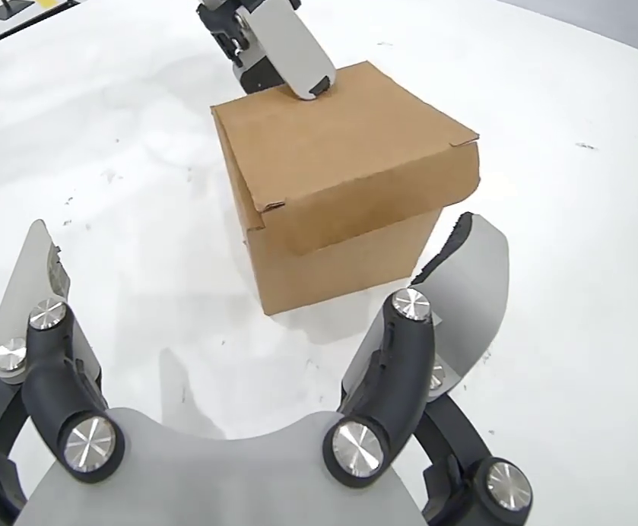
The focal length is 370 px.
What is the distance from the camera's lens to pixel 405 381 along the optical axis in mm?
74

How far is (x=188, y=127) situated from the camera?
0.268 m

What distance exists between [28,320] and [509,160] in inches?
10.62

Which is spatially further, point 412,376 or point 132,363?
point 132,363

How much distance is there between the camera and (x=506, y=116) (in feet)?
0.891

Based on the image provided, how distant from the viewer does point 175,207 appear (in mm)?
230

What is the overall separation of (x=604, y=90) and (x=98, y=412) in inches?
14.61

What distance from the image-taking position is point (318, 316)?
0.197 metres

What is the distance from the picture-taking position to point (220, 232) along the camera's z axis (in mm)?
221

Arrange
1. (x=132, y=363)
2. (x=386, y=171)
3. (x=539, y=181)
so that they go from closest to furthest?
1. (x=386, y=171)
2. (x=132, y=363)
3. (x=539, y=181)

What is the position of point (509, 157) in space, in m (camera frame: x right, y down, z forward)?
(0.121, -0.068, 0.252)

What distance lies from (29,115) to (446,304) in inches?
15.09

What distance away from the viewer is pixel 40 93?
0.968 ft

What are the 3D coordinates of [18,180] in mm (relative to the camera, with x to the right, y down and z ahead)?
(-237, -60, 240)

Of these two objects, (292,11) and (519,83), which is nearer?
(292,11)

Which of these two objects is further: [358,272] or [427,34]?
[427,34]

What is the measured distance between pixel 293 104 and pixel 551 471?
0.602 feet

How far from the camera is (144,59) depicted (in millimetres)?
319

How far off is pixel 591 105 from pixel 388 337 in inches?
11.73

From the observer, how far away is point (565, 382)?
18.7 centimetres

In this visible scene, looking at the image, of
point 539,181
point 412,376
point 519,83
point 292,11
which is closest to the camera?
point 412,376

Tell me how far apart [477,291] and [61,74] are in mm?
426

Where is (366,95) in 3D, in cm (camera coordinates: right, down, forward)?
(2.0, -7.2, 15.6)
